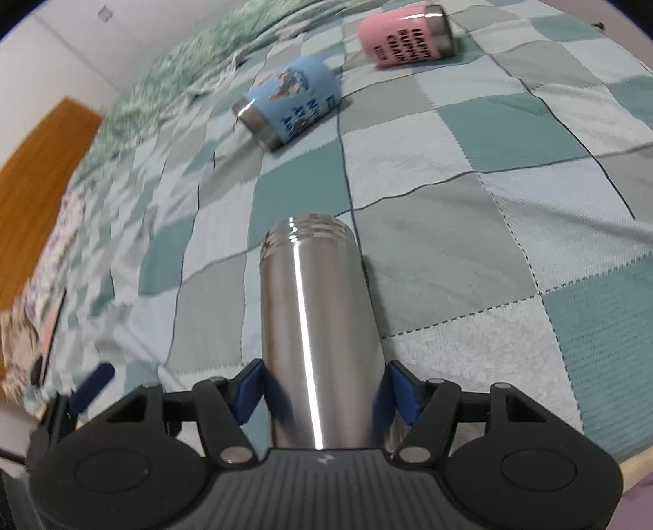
Q1. Find a tall steel cup. Give the pixel, then the depth in centimetres.
A1. 316,326, 12.1 cm

